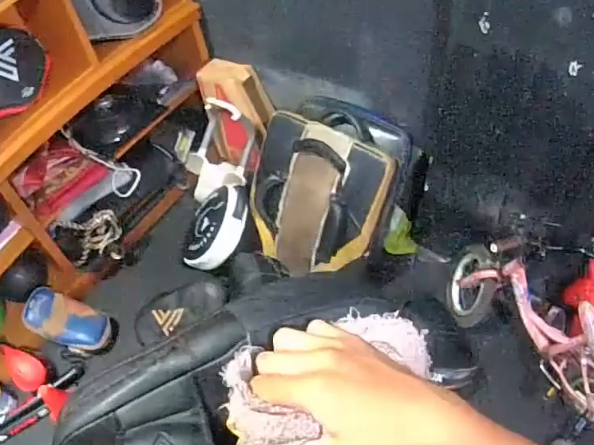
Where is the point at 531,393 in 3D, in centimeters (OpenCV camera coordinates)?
(81.5, 50.2, 145.1)

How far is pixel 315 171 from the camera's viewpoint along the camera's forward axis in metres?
1.586

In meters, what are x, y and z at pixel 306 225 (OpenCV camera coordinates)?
(0.032, 0.009, 1.651)

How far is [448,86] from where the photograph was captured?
150.6 centimetres

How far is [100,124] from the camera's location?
1.807 metres

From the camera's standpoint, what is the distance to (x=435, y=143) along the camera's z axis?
1.605 metres

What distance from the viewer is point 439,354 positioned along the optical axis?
1.638 metres

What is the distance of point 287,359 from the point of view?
353 millimetres

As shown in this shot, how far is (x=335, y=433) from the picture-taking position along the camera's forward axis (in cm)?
31.4

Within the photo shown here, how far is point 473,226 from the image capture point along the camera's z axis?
167.4cm

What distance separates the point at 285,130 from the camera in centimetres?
162.8

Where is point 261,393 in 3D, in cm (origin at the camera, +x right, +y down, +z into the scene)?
(-2.3, 12.0, 33.4)
